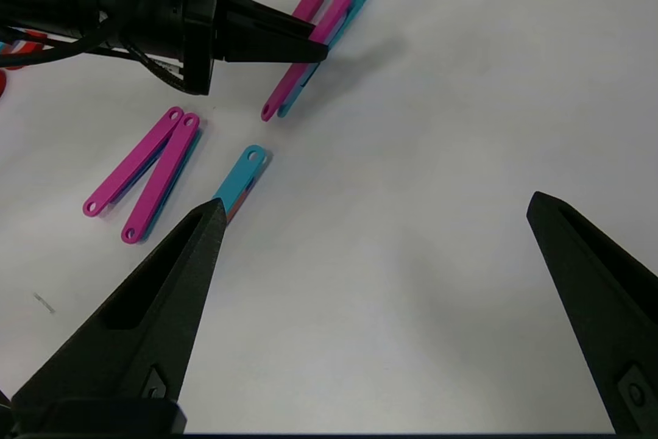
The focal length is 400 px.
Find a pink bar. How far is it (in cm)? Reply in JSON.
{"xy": [174, 153], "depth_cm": 35.2}
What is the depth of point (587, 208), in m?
0.263
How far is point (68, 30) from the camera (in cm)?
24.7
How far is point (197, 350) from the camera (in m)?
0.297
